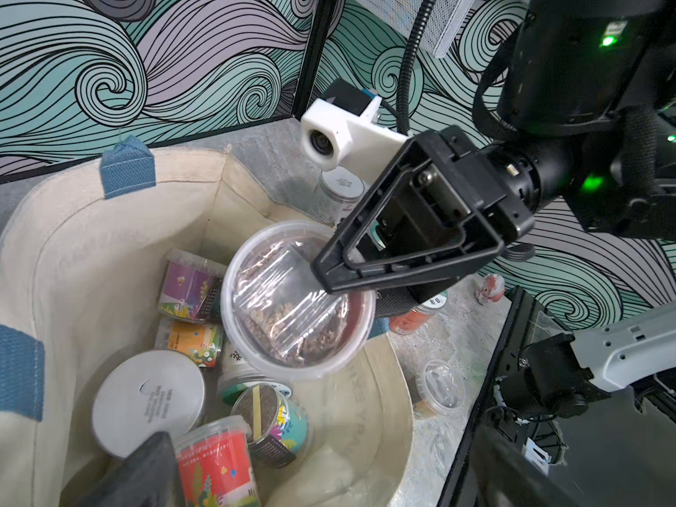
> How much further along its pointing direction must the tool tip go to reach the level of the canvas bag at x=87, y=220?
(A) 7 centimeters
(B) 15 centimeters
B
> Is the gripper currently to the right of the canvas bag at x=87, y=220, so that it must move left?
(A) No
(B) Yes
B
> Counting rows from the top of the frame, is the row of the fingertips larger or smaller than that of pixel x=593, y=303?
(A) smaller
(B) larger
B
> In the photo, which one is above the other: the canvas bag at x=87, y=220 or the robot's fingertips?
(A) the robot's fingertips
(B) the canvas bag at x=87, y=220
B
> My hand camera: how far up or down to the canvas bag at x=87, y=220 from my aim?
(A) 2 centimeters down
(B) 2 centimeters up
B
